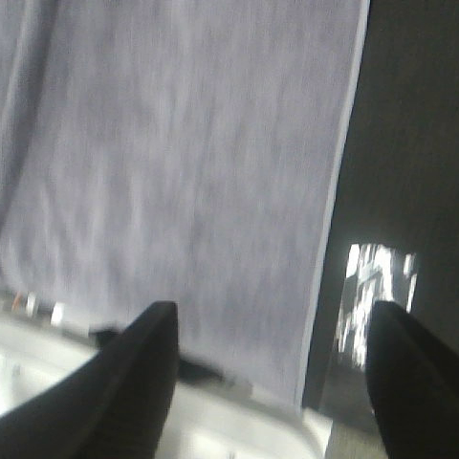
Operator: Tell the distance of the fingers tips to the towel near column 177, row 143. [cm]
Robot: 24.5 cm
